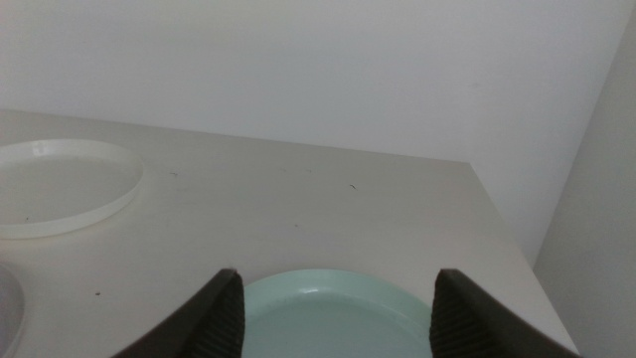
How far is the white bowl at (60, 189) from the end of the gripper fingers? 0.45m
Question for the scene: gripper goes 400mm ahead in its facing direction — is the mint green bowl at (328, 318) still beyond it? no
